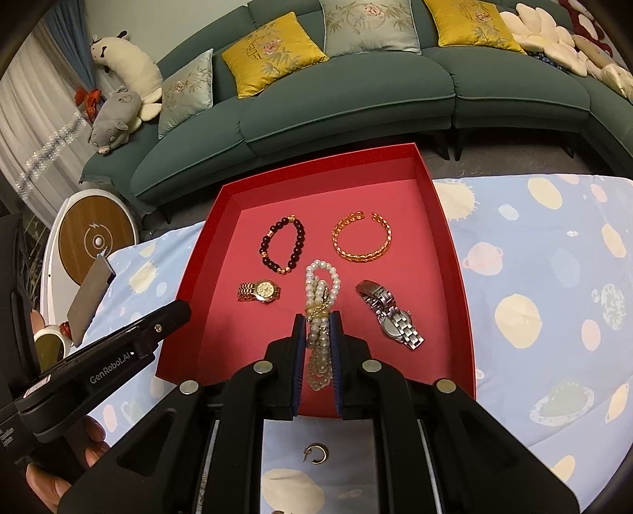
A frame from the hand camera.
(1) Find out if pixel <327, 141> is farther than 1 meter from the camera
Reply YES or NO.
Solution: NO.
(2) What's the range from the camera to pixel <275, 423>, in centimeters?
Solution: Looks like 16.0 centimeters.
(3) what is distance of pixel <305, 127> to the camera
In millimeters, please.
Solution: Looks like 672 millimeters.
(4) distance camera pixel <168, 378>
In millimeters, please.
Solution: Roughly 166 millimeters from the viewpoint.
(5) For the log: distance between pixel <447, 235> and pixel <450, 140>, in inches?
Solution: I get 34.3 inches.
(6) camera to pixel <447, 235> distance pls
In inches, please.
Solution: Looks like 6.1 inches.
